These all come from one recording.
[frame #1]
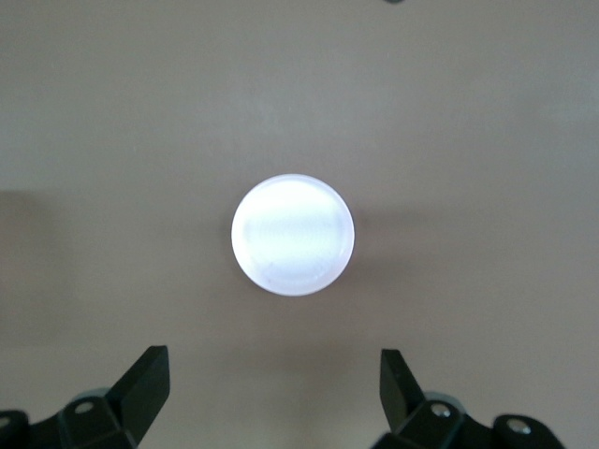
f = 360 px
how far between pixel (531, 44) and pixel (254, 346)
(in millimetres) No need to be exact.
615 mm

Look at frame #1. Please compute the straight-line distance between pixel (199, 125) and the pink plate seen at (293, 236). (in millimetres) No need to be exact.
214 mm

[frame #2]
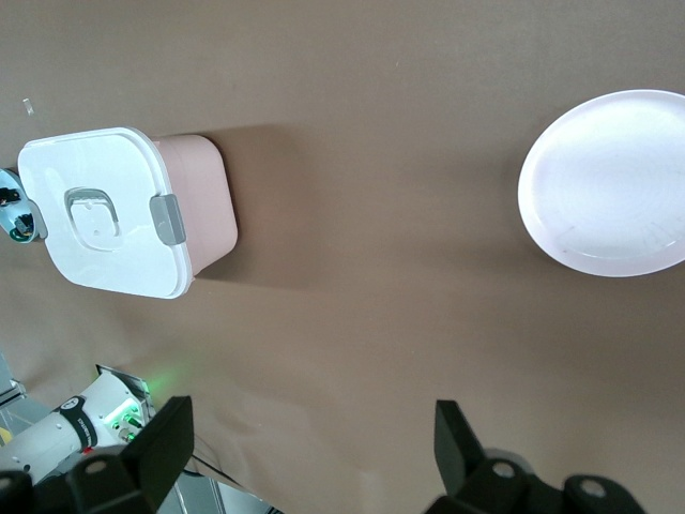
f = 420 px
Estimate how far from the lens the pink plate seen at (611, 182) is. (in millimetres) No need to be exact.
413 mm

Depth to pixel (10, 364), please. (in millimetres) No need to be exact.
1412 mm

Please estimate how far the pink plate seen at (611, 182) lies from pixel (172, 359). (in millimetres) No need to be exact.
878 mm

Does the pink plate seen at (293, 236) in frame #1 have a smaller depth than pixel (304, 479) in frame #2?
Yep

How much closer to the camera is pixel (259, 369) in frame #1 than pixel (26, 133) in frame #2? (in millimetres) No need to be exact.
279 mm

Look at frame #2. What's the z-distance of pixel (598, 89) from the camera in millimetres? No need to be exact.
397 mm

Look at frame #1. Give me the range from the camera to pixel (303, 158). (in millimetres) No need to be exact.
539 mm

